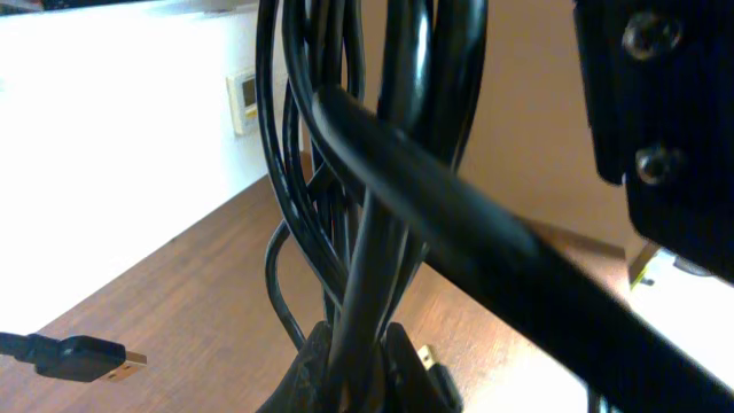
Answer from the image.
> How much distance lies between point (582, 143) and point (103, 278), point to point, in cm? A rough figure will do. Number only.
88
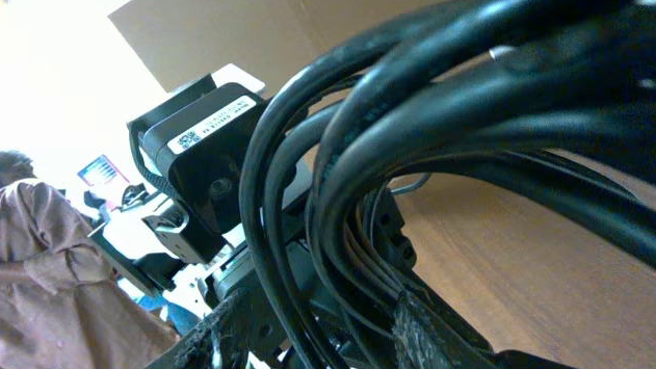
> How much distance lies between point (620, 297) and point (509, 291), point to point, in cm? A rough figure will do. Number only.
15
